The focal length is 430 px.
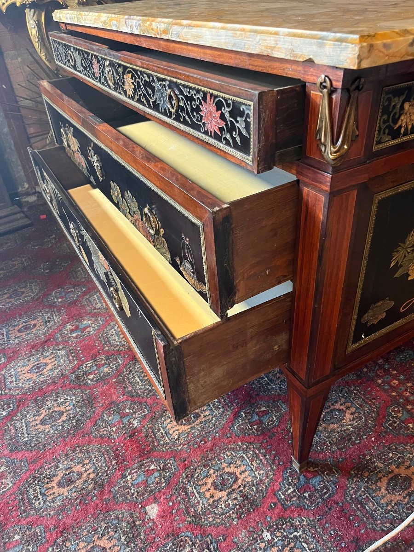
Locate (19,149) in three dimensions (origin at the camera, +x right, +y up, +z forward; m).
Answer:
(-0.87, 0.59, 1.98)

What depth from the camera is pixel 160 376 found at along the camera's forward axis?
0.67 meters

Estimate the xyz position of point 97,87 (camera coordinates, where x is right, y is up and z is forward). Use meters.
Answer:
(-0.27, 0.46, 1.05)

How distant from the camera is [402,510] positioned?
0.78 meters

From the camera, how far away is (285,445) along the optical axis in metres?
0.92

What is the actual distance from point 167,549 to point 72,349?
631 millimetres

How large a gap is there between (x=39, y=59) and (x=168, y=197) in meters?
1.62

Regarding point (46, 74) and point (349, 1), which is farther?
point (46, 74)

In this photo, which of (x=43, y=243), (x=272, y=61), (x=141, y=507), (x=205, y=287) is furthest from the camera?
(x=43, y=243)

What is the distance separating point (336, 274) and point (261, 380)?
53cm

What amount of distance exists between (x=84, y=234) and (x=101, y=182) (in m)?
0.15

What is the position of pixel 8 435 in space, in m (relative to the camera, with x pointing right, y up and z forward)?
(-0.47, -0.37, 1.00)

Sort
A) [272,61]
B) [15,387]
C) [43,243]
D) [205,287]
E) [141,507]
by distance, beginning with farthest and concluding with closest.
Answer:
[43,243] → [15,387] → [141,507] → [205,287] → [272,61]

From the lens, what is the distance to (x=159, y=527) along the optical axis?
0.79 m

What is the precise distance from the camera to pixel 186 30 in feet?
2.04

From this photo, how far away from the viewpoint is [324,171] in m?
0.52

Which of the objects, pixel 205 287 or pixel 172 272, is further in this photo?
pixel 172 272

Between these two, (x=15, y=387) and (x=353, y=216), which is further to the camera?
(x=15, y=387)

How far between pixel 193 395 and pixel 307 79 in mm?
475

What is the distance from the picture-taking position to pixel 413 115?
0.54 m

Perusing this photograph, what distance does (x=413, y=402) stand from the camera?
984mm

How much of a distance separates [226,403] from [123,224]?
509 millimetres

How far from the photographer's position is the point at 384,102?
497 millimetres
